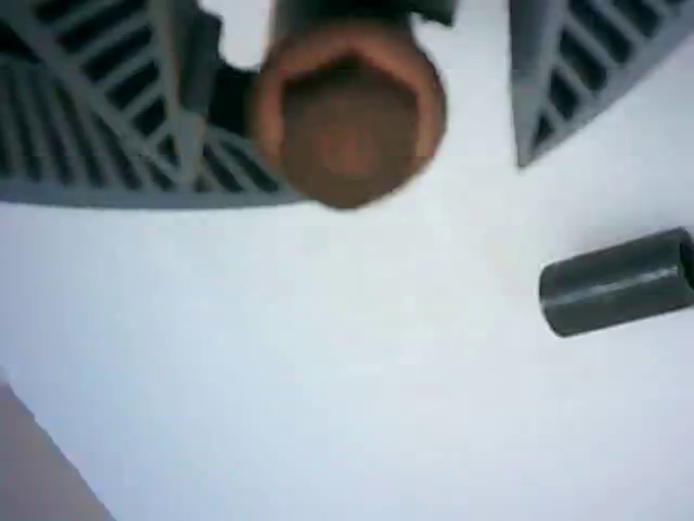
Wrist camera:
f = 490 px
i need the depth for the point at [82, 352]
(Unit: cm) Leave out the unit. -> 20.0
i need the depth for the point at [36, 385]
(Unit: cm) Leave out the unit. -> 18.8
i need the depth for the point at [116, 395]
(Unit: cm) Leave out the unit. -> 19.5
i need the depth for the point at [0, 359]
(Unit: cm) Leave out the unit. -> 18.8
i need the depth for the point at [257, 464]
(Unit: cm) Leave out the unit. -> 19.8
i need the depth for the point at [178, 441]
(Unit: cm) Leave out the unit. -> 19.3
